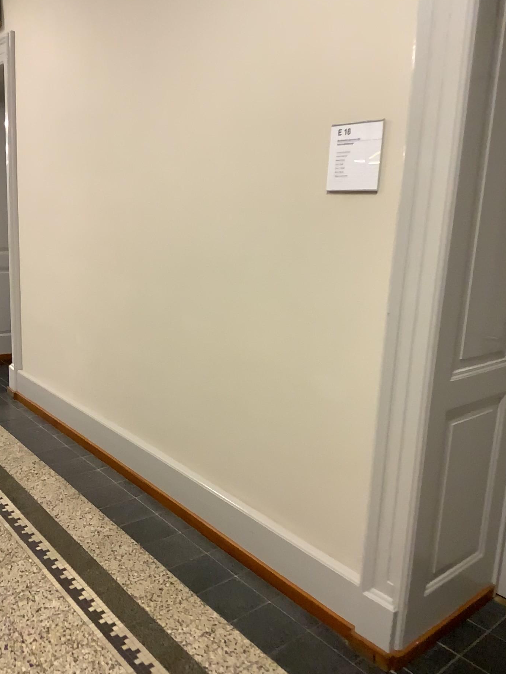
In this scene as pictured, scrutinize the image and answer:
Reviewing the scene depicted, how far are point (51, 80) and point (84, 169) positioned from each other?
0.69 m

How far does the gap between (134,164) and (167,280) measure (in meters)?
0.63

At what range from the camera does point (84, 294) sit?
346 cm

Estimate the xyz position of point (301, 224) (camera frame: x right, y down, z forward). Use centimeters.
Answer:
(17, -40, 210)

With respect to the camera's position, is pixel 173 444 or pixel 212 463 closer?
pixel 212 463

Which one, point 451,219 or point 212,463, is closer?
point 451,219

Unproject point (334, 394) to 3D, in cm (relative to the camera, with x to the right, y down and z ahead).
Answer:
(28, 20, 206)

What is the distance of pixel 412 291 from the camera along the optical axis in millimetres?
1735

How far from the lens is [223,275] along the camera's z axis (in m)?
2.47

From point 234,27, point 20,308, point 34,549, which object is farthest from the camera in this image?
point 20,308

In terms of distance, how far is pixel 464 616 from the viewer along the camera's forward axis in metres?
2.16

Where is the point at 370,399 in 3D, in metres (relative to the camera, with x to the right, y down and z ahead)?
(0.39, 0.21, 1.95)

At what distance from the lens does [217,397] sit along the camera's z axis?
259 centimetres

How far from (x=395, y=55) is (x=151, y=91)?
4.51ft

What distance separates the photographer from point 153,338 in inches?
116

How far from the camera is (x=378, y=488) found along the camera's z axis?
1924 mm

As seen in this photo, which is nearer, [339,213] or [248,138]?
[339,213]

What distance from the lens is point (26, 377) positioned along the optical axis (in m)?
4.24

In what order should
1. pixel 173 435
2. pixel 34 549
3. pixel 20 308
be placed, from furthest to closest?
1. pixel 20 308
2. pixel 173 435
3. pixel 34 549

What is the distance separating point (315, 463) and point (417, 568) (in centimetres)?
49

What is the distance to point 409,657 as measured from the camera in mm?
1969

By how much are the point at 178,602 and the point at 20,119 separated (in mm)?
3183

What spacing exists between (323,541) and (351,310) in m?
0.86
